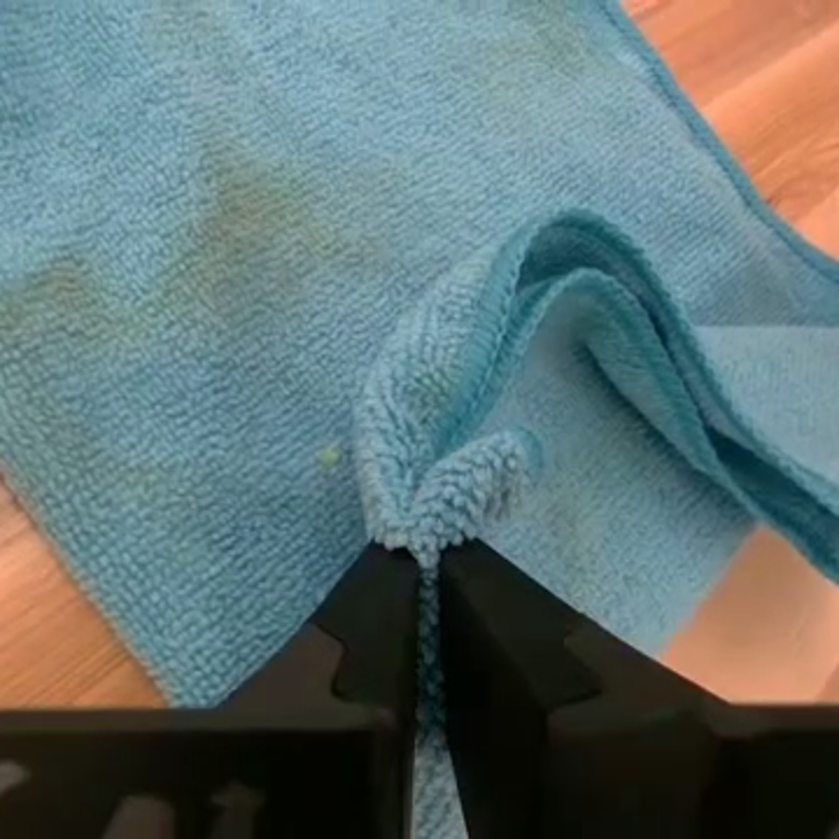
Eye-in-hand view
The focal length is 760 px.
<question>How far is the blue towel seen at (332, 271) in front of your fingers, counting only the gripper's forward direction? Answer in a sentence.</question>
<answer>The blue towel is 63 millimetres ahead.</answer>
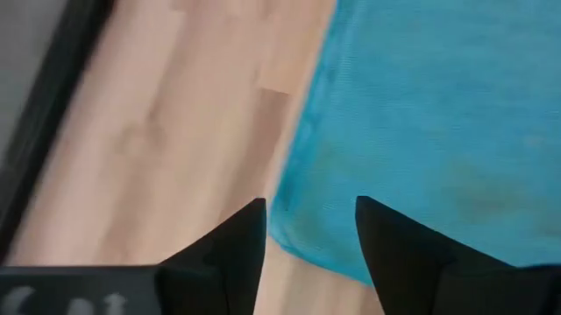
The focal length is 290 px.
<question>How far is the blue towel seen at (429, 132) in front of your fingers, counting only the gripper's forward direction? Answer in a sentence.</question>
<answer>The blue towel is 102 millimetres ahead.</answer>
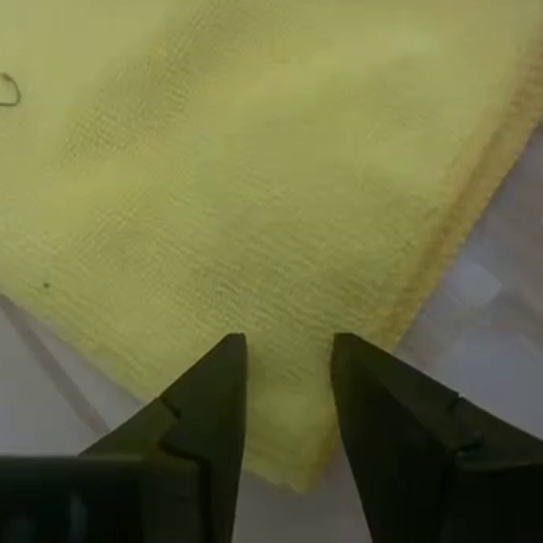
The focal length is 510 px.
<question>How far is the soft yellow microfiber towel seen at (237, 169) in front of your fingers, counting only the gripper's forward direction? Answer in a sentence.</question>
<answer>The soft yellow microfiber towel is 25 millimetres ahead.</answer>
